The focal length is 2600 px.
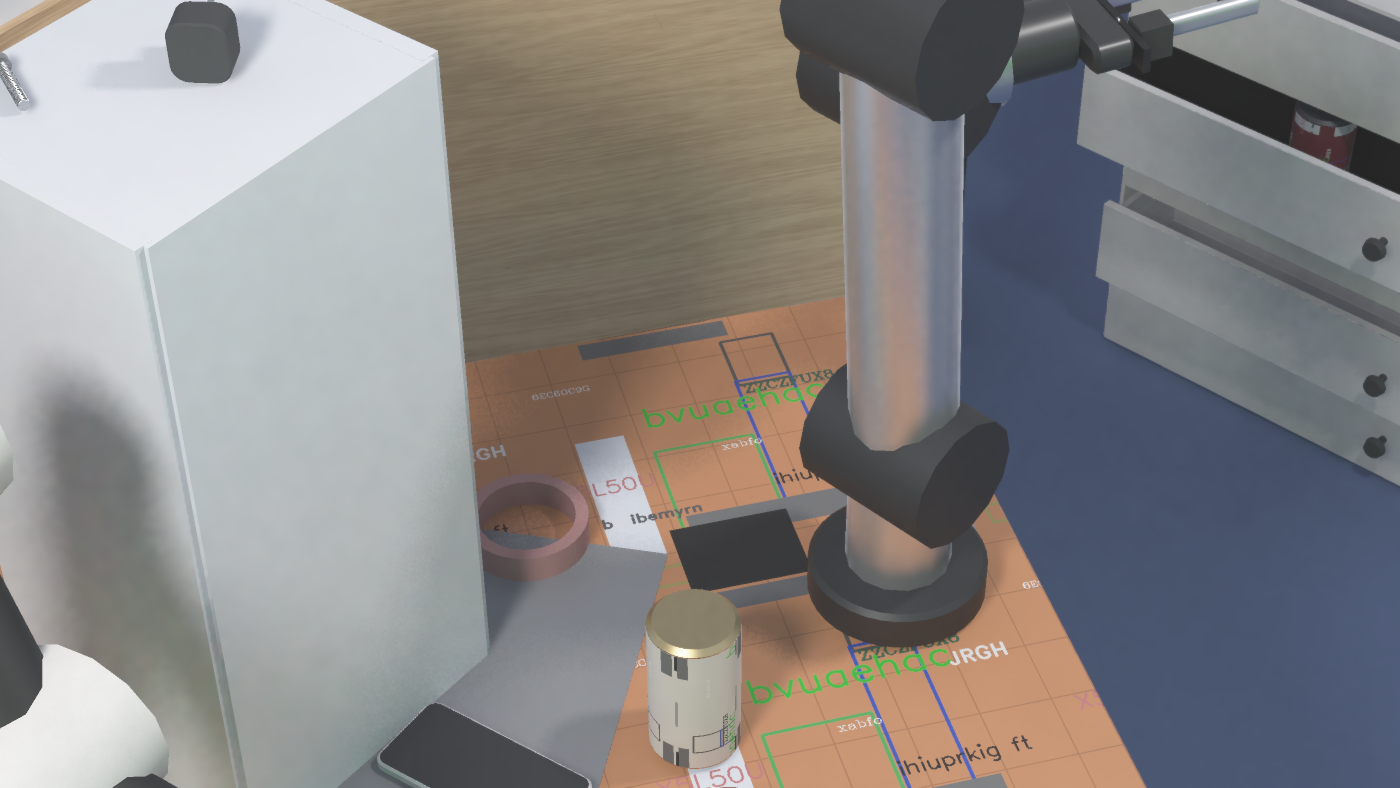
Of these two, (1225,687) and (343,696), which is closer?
(343,696)

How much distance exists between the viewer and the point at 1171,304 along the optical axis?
10.910ft

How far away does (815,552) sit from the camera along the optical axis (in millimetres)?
1966

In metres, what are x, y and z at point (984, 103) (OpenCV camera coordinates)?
(0.204, -0.209, 1.871)

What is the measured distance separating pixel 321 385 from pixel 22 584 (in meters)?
0.305

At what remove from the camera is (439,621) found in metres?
1.860

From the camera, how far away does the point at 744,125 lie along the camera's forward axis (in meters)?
2.279

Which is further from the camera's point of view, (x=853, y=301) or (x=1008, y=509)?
(x=1008, y=509)

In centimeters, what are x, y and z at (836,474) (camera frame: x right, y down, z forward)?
(9.9, 5.8, 188.0)

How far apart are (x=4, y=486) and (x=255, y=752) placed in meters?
0.403

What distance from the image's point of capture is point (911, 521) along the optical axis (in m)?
1.841

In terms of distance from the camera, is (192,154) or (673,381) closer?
(192,154)

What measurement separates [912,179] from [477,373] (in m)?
0.615

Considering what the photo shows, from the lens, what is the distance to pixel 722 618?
1.793m

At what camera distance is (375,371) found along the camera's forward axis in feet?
5.486

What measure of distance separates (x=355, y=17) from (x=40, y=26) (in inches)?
9.11

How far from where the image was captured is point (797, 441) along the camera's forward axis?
83.18 inches
